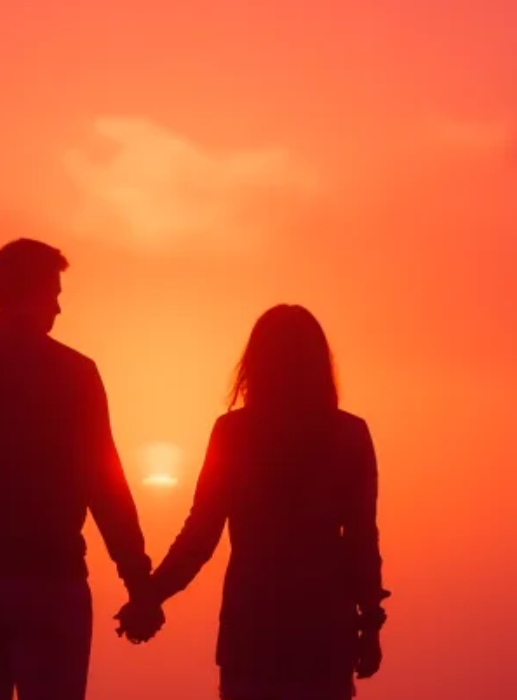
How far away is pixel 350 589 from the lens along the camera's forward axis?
7496mm

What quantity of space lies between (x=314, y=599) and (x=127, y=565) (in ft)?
3.47

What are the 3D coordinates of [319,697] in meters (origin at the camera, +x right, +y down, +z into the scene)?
(0.29, 1.67, 7.17)

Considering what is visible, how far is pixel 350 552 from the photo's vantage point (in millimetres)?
7513

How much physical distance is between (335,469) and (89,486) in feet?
4.00

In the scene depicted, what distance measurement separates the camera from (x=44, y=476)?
7.19 meters

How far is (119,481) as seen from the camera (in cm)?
752

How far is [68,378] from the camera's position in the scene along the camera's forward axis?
290 inches

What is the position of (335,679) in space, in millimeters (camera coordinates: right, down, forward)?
(372, 1595, 7226)

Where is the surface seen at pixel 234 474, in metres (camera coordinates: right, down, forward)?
(-0.12, 0.63, 7.56)

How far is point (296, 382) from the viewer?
24.6ft

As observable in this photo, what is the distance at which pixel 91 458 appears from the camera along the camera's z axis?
7.41 meters

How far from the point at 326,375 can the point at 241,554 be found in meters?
0.99

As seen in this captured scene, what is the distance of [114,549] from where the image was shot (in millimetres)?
7663

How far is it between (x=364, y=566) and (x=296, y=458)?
2.12ft

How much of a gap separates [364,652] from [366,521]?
0.65 meters

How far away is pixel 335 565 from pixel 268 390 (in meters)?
0.92

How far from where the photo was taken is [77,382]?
739 cm
